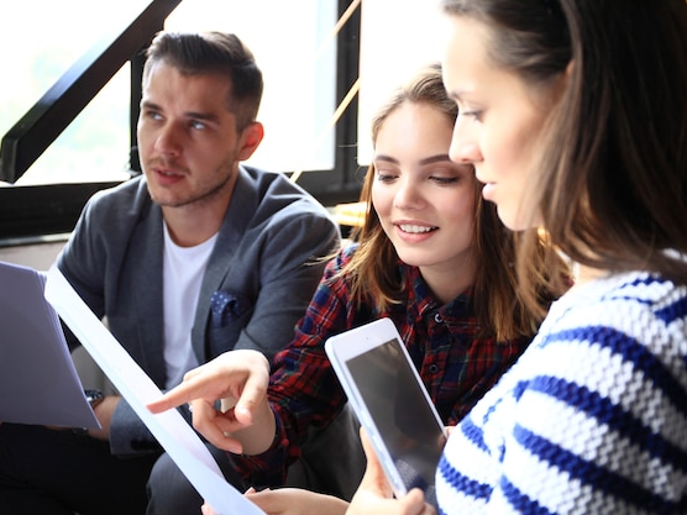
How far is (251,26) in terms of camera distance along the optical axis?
2749mm

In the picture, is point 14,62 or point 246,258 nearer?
point 246,258

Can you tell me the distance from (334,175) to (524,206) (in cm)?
222

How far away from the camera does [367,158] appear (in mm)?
3239

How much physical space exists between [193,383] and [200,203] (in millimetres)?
707

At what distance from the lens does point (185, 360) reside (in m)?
1.69

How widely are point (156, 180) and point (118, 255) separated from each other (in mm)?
156

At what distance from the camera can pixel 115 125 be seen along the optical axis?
7.83 feet

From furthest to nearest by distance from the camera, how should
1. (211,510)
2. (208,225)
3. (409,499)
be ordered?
(208,225), (211,510), (409,499)

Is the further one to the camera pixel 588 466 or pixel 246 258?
pixel 246 258

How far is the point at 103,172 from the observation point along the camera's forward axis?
94.6 inches

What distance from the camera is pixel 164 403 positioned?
0.99 m

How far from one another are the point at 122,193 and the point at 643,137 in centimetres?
126

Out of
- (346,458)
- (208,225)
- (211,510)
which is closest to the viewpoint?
(211,510)

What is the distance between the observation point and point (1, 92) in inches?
85.4

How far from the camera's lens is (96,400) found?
1.65m

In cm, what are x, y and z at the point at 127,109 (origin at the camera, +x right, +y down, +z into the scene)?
(-55, -38, 237)

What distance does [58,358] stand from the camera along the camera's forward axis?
1262mm

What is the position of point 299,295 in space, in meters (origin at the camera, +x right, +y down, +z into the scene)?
(-0.08, 0.07, 1.59)

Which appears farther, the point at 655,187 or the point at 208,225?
the point at 208,225

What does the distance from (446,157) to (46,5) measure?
4.47 ft

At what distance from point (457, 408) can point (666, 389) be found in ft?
2.09

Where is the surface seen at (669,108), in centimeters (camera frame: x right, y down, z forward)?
(26, -12, 73)
